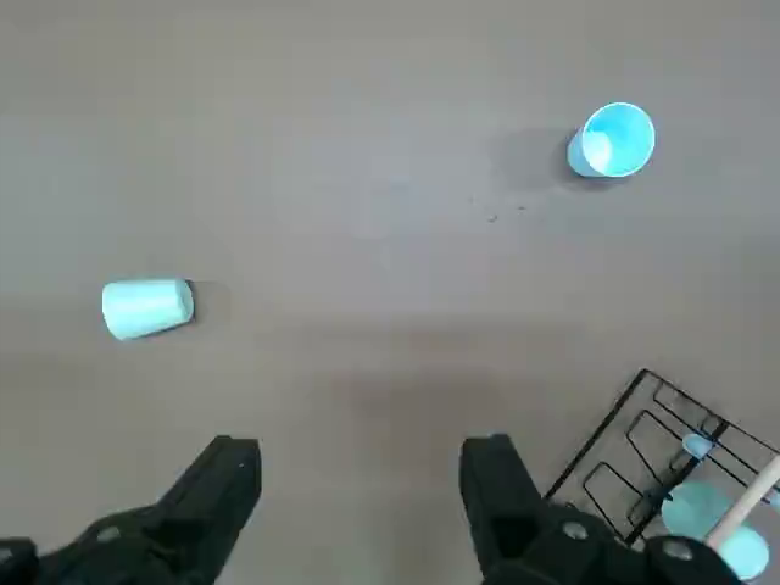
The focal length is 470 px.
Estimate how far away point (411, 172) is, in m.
0.585
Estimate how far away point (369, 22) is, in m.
0.564
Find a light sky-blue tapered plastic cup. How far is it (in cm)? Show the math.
Pixel: (613, 145)
Edges: (611, 104), (611, 177)
Apparent size = 177 − 104 = 73 px
Actual size ≈ 8.2 cm
Depth = focal length × actual size ÷ apparent size = 470 × 8.2 ÷ 73 = 52.8 cm
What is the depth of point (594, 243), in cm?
58.9
